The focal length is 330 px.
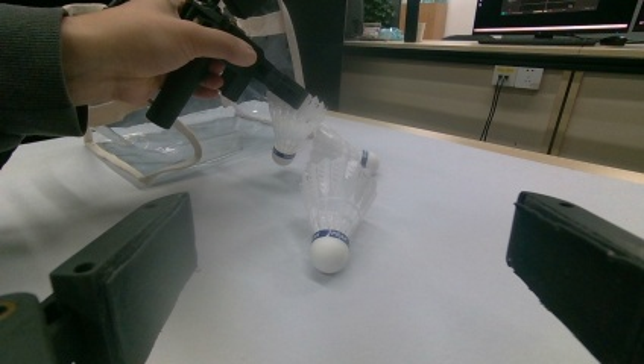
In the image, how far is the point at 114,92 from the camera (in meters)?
0.25

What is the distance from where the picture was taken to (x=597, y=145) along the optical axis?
4.238ft

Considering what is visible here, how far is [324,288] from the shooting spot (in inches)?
8.27

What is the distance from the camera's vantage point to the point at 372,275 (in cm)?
22.2

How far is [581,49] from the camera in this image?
121.5cm

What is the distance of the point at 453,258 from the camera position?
0.775ft

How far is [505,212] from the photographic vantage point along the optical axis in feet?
0.96

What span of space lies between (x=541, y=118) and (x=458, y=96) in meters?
0.36

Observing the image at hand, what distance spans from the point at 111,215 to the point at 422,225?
0.27m

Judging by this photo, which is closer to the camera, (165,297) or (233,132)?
(165,297)

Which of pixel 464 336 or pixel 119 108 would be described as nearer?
pixel 464 336

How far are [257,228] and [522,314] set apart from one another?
0.636 ft

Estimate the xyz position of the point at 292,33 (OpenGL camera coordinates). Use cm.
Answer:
(-3.6, 18.2, -40.6)

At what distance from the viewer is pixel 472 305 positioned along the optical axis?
0.644 ft

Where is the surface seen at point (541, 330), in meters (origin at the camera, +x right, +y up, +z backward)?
(0.121, -0.082, -0.180)

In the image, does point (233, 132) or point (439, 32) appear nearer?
point (233, 132)

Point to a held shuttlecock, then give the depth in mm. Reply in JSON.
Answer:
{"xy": [286, 132], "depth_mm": 334}

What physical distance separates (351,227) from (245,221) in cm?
10.2
